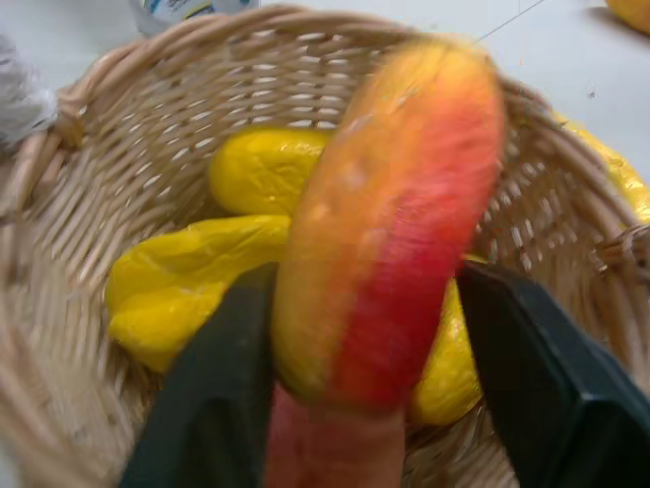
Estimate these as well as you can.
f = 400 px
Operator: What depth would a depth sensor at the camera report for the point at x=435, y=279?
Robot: 0.071 m
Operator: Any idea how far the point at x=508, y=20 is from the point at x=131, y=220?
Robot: 0.415 m
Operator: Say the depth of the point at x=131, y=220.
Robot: 0.184 m
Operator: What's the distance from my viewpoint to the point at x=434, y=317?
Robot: 0.074 m
